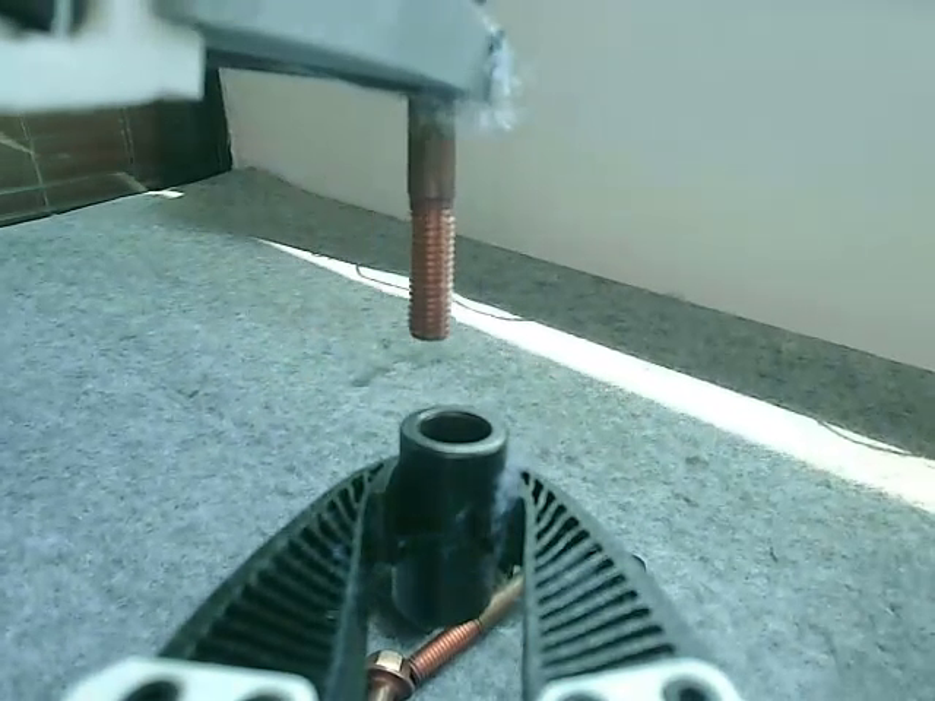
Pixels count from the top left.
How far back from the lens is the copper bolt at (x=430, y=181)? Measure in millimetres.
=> 130 millimetres.
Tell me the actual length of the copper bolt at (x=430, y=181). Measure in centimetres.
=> 4.8 centimetres.
